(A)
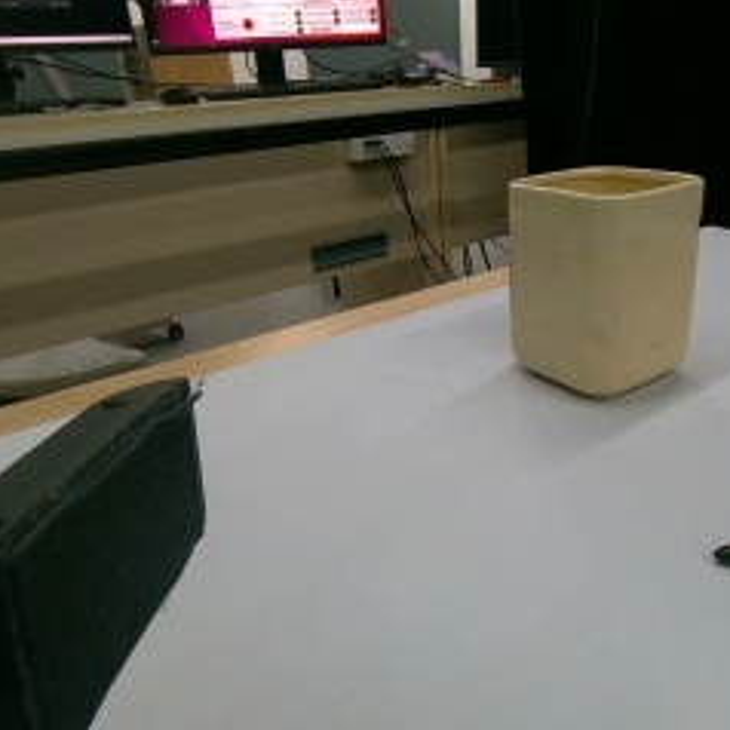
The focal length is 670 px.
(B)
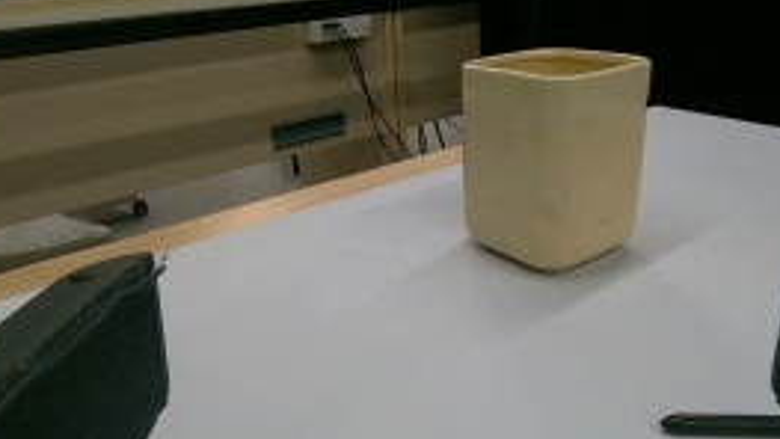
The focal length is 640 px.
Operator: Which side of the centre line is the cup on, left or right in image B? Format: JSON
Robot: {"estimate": "right"}
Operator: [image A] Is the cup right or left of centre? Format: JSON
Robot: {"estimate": "right"}
